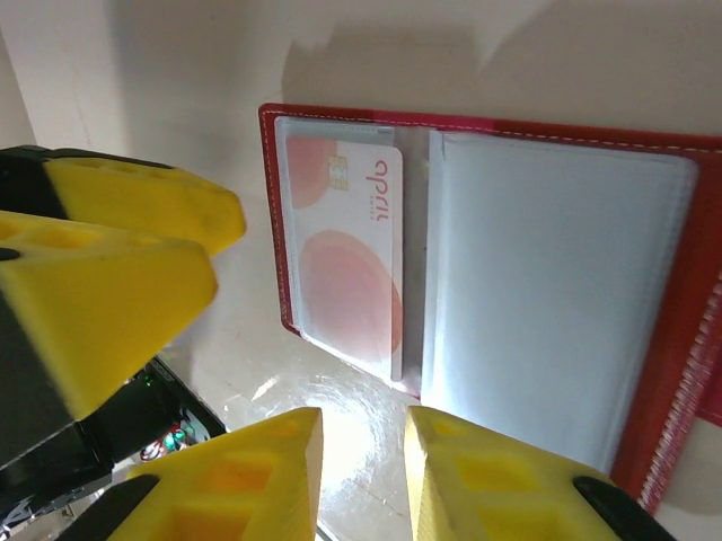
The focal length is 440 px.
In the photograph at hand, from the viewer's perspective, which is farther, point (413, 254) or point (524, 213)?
point (413, 254)

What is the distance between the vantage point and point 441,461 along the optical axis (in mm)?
68

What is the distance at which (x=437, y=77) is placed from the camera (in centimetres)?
12.2

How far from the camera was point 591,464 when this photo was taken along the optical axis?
11.5cm

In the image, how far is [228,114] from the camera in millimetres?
203

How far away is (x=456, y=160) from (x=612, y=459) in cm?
8.6

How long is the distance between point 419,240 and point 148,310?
0.256 ft

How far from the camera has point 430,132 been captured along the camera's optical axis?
0.403 ft

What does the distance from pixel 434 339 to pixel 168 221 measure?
0.095 meters

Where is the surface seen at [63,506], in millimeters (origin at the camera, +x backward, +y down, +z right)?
(-347, 187, -234)

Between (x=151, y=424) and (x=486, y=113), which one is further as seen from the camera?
(x=151, y=424)

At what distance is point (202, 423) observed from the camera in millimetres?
366

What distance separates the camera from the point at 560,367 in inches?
4.40

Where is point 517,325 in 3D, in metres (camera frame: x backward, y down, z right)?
(-0.117, 0.014, 0.042)

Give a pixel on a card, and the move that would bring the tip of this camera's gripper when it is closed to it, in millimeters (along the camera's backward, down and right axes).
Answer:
[344,265], offset (-69, -36, -7)

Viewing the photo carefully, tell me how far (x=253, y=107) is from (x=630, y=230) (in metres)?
0.152

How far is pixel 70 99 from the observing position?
372 millimetres

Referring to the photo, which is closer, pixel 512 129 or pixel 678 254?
pixel 678 254
